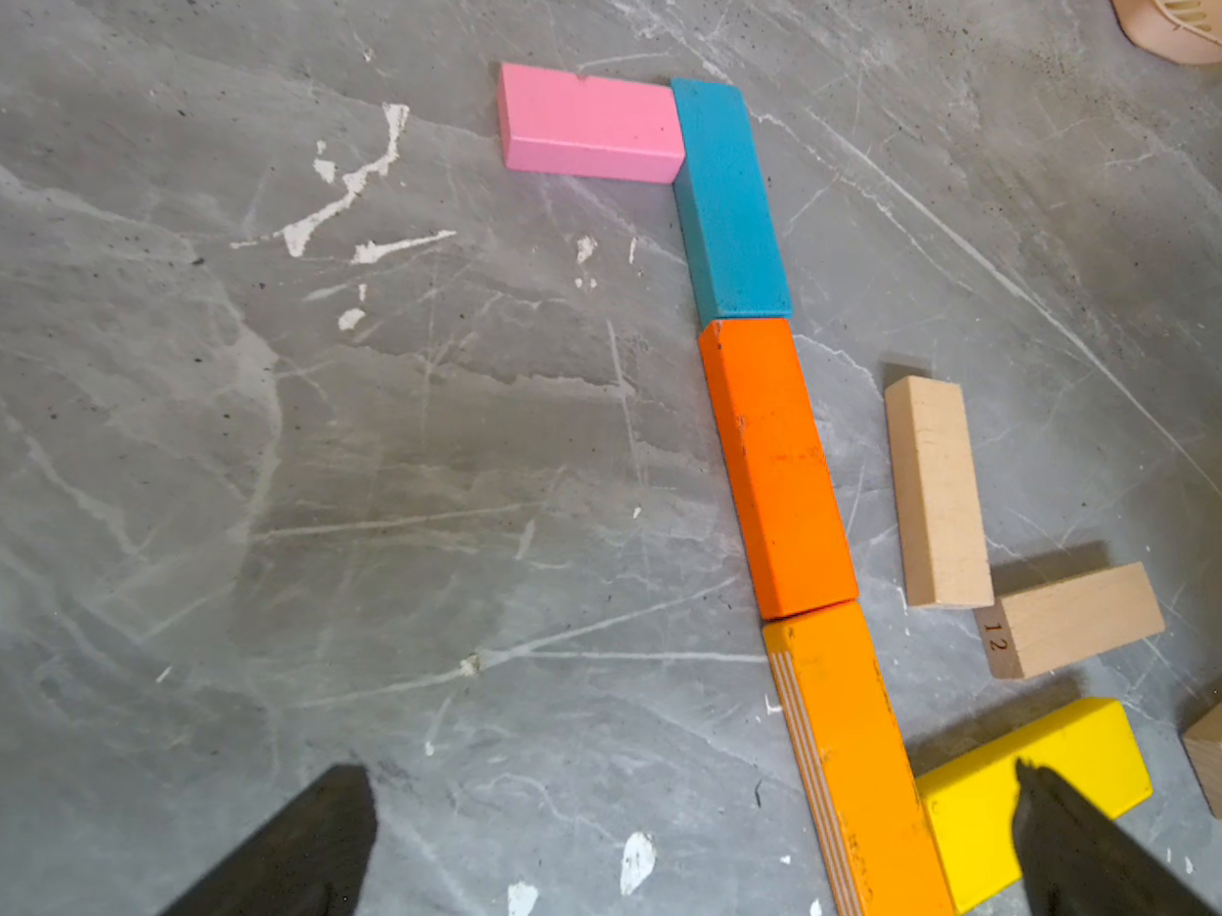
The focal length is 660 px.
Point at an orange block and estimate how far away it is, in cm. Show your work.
Position in the image: (847, 741)
Edge pixels: (812, 807), (913, 777)
Span in pixels = √((913 − 812)² + (807 − 777)²) = 105 px
True span ≈ 3.1 cm
Depth = focal length × true span / span in pixels = 660 × 3.1 / 105 = 19.5 cm
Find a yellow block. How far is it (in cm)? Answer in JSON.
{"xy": [1081, 741], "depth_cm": 21.3}
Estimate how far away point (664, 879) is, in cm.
16.9
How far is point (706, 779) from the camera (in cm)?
18.1
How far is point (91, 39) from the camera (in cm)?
18.0
